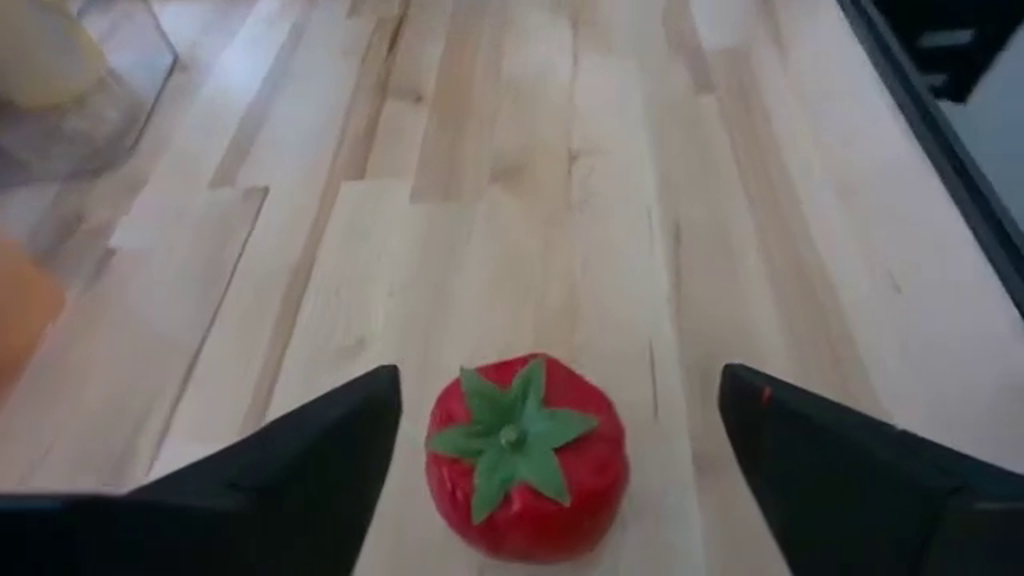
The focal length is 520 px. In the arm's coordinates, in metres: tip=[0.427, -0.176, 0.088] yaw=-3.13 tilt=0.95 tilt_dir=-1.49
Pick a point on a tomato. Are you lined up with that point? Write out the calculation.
Tomato: at (525, 458)
Going straight down, the gripper lands at: (567, 444)
Gap right in the image: about -0.011 m
Gap up in the image: about -0.004 m
Image right, in the arm's axes = (cos(yaw), sin(yaw)) = (cos(-3.13), sin(-3.13)) = (-1.000, -0.012)
Image up, in the arm's axes = (-sin(yaw), cos(yaw)) = (0.012, -1.000)
Move = gap right * image right + gap up * image up = -0.011 * (-1.000, -0.012) + (-0.004) * (0.012, -1.000) = (0.011, 0.004) m
Goal = tip + move = (0.427, -0.176) + (0.011, 0.004) = (0.438, -0.172) m
Length of the move = sqrt(0.011^2 + 0.004^2) = 0.012 m
Lined up (within 0.02 m)? 0.012 < 0.02, so yes
